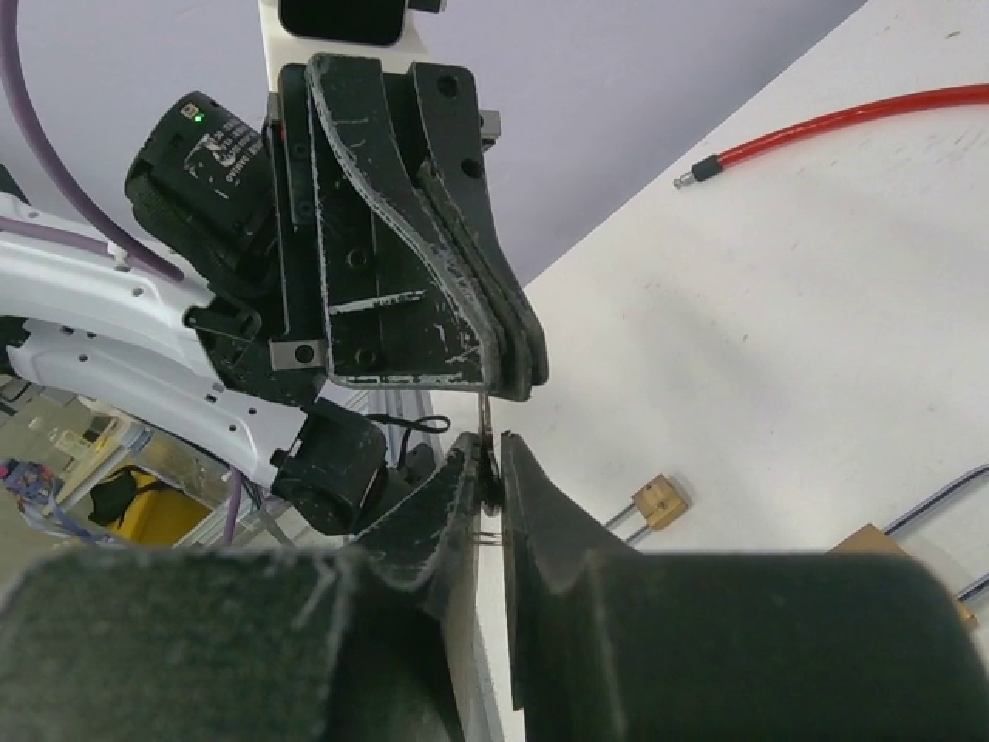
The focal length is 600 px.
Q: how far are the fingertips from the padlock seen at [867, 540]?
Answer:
~23.3 centimetres
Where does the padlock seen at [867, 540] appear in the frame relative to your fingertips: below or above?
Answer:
below
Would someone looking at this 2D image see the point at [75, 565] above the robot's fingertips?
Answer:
no
